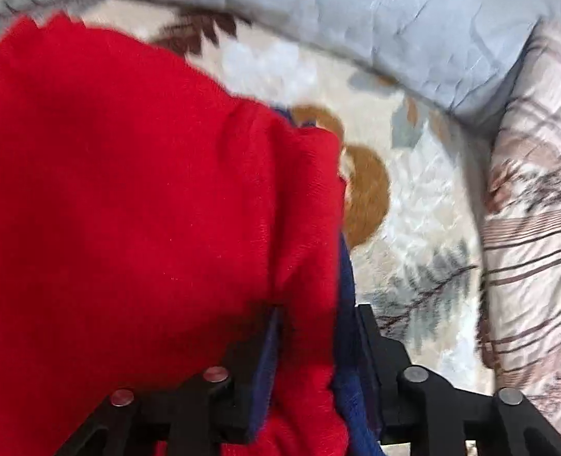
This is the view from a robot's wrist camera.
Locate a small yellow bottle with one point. not in the image
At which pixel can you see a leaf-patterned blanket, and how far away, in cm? [416, 225], 24 cm
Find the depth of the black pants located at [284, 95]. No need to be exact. not in view
